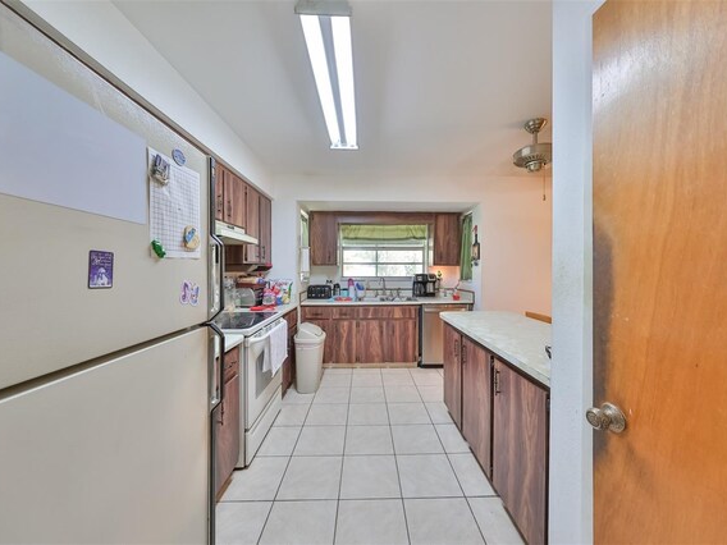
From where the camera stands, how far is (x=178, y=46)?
1.51 metres

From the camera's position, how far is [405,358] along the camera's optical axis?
145 inches

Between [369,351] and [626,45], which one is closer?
[626,45]

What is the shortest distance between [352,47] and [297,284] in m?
2.60

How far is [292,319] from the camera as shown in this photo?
3188 mm

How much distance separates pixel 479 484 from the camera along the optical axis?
5.39 ft

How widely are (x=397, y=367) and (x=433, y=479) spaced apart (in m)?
1.96

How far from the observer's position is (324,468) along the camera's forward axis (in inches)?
71.8

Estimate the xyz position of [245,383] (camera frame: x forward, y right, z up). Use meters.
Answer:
(1.91, -0.78, -0.74)

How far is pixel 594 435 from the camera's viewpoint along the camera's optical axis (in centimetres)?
75

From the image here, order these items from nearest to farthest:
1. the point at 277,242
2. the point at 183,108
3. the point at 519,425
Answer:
the point at 519,425, the point at 183,108, the point at 277,242

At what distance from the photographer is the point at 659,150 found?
563mm

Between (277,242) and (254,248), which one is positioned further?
(277,242)

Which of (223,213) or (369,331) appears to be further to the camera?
(369,331)

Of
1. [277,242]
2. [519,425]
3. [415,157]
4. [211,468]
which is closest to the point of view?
[211,468]

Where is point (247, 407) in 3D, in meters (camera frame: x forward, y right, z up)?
(1.92, -0.77, -0.91)

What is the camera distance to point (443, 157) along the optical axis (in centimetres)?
292

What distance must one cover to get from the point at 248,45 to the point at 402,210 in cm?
282

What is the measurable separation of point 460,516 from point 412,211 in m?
3.41

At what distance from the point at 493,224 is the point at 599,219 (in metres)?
3.07

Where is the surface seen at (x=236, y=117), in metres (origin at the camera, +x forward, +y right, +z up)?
(2.19, -0.97, 1.20)

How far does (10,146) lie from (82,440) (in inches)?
21.7

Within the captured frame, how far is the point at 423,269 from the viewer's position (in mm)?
4410
